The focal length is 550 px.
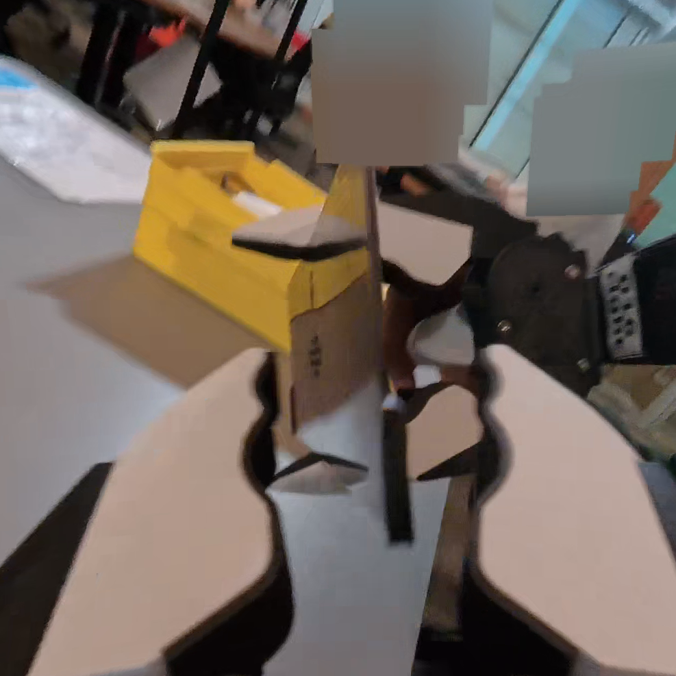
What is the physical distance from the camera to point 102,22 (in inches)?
120.09

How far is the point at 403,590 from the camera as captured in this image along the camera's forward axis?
35.0 cm

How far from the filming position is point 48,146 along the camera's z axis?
659 mm

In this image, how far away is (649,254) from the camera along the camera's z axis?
0.186 m

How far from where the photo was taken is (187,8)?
2.962 meters

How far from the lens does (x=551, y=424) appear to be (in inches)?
3.81

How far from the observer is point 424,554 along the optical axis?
39.0 cm

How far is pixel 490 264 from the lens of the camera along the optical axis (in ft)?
0.755
